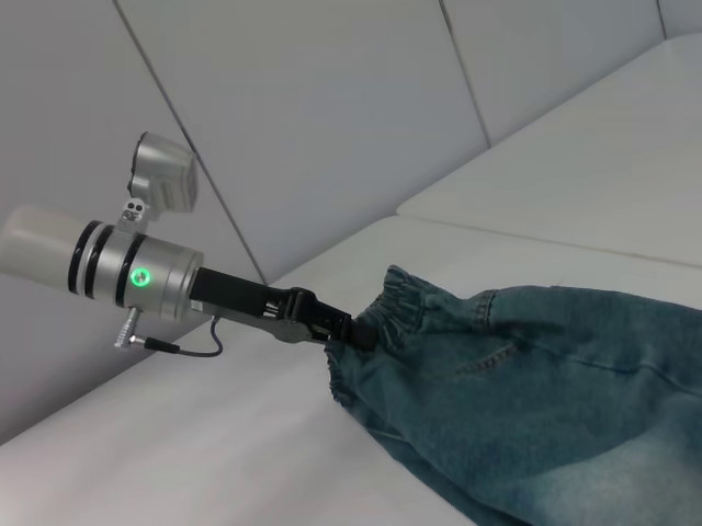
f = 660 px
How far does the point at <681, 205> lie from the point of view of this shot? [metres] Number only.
0.608
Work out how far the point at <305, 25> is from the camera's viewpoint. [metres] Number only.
0.843
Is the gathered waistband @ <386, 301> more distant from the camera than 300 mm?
yep
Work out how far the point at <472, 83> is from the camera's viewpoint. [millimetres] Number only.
967
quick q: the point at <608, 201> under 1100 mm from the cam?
yep
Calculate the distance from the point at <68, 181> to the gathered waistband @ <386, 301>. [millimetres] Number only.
420
